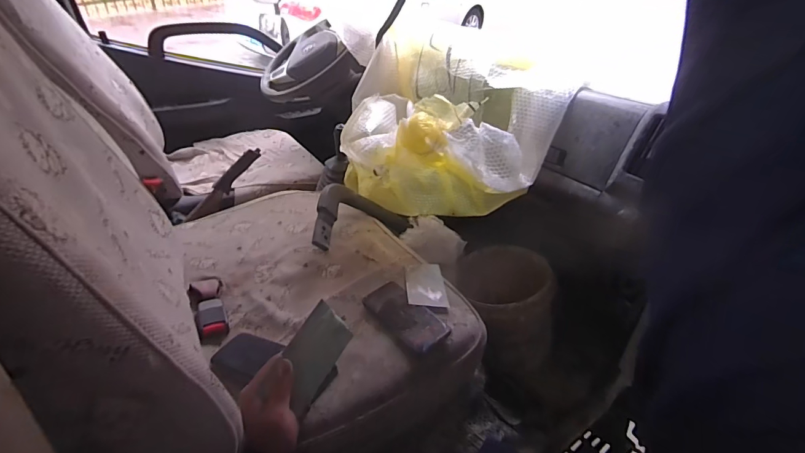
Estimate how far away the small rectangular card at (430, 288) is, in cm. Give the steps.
Opposite edges: (427, 263), (427, 306)
True span ~ 8.4 cm
Apparent span = 306 - 263 = 43 px
Focal length ~ 390 px
Depth = focal length * true span / apparent span = 390 * 8.4 / 43 = 76.2 cm
